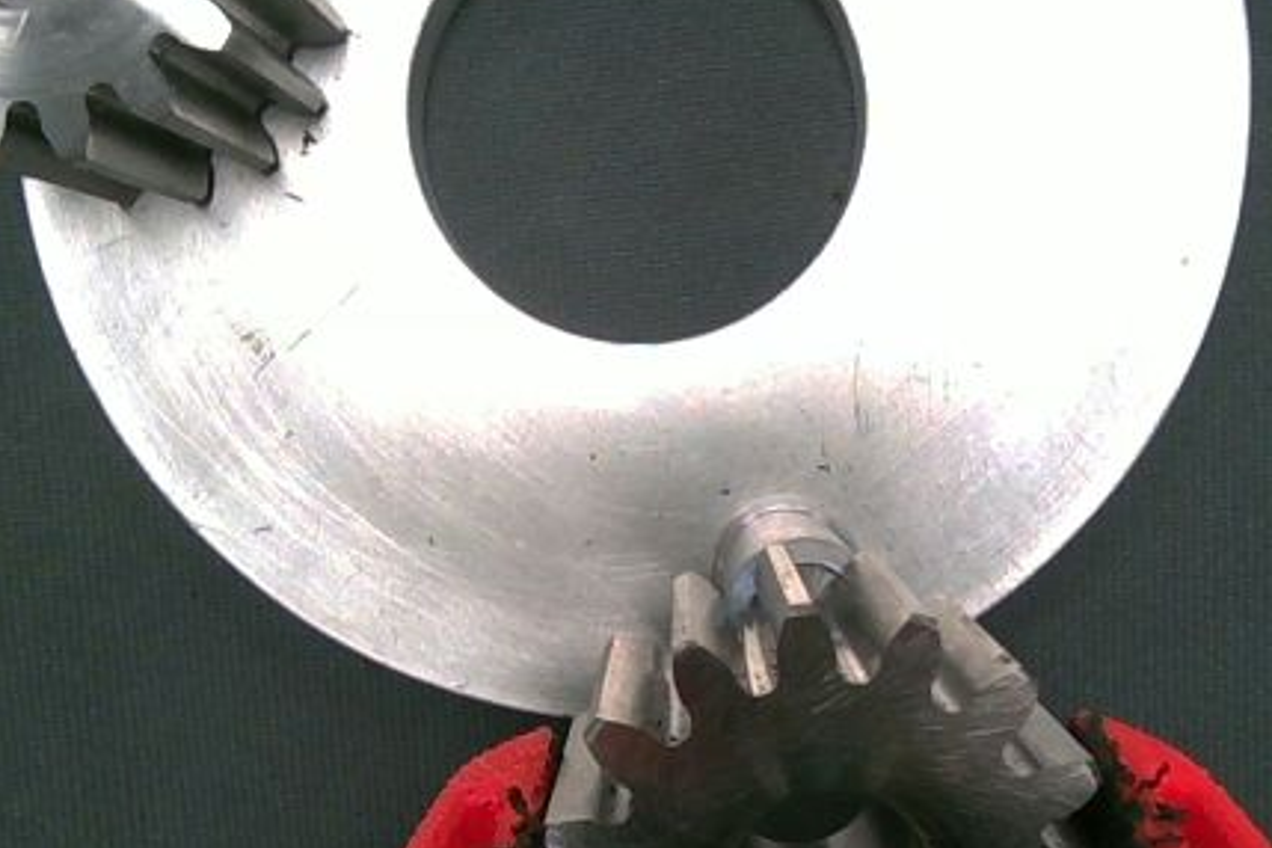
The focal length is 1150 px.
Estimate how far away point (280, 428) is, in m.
0.13
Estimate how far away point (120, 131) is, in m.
0.10
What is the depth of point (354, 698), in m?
0.14
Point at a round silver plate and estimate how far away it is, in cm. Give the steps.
Pixel: (472, 487)
Edge pixels: (40, 241), (1229, 241)
Apparent size = 1229 − 40 = 1189 px
True size ≈ 13.1 cm
Distance from the camera = focal length × true size / apparent size = 1150 × 13.1 / 1189 = 12.7 cm
